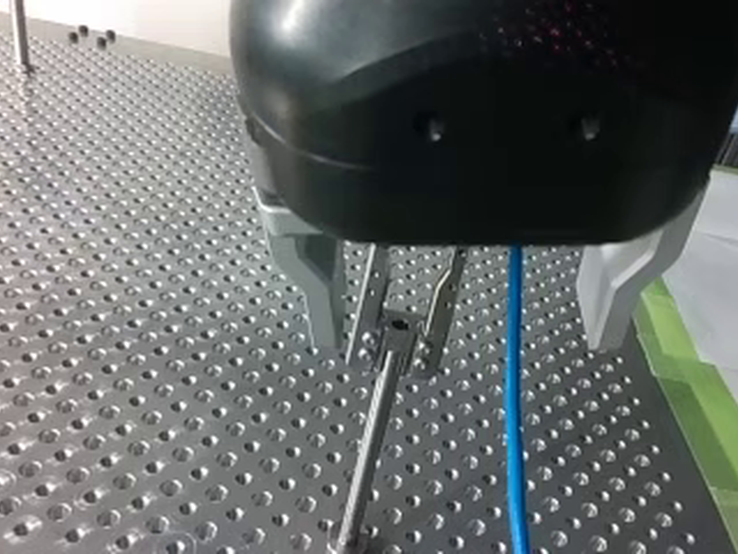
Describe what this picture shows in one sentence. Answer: A black gripper with two pale grey fingers is above a metal surface full of holes, with a metal rod, a bracket-like metal part and a blue cable below it.
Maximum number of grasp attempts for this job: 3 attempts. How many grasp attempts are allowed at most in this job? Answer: At most 3 grasp attempts are allowed.
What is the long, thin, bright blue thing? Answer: It looks like a blue cable or tube.
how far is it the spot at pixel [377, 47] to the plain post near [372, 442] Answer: around 20.9 cm
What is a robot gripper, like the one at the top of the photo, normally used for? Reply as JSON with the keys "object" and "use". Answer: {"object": "robot gripper", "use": "grasping, holding and moving objects"}
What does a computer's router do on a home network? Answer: A router passes data between the devices on the home network and the internet.
